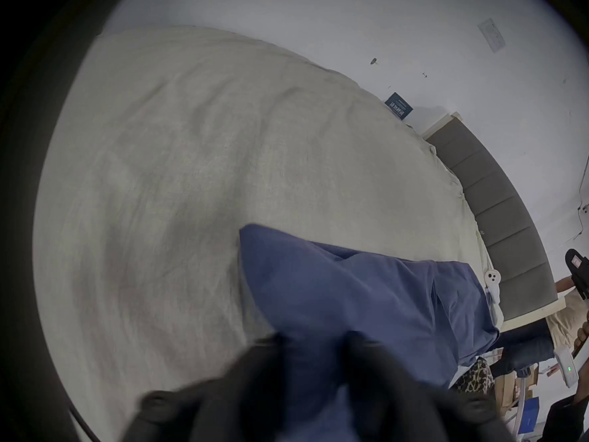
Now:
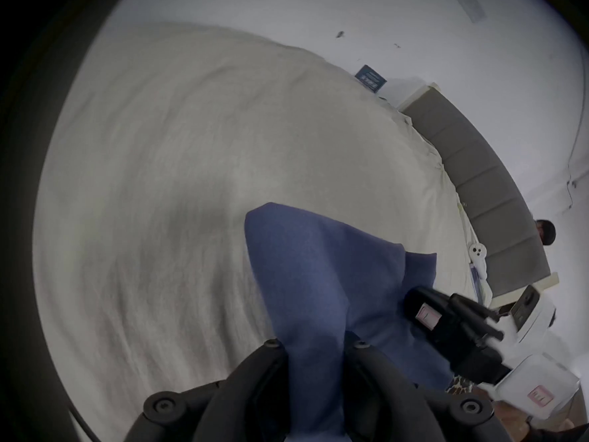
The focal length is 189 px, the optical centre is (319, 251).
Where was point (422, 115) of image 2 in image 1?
[445, 144]
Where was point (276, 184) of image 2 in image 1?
[358, 208]
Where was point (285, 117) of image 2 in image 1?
[352, 147]
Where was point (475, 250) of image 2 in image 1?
[490, 276]
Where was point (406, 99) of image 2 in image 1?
[430, 127]
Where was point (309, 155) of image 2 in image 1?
[374, 184]
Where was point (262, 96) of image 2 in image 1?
[331, 123]
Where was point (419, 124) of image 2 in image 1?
[442, 153]
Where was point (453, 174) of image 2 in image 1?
[472, 203]
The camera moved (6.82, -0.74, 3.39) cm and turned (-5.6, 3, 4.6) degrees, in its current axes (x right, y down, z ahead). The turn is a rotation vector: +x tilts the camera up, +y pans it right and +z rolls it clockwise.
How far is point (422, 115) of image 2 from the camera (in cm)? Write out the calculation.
Match in image 1: (445, 144)
Lens distortion: too large to triangulate
Estimated depth: about 76.1 cm
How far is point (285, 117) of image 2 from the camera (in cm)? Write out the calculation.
Match in image 1: (352, 147)
Lens distortion: too large to triangulate
Estimated depth: about 20.8 cm
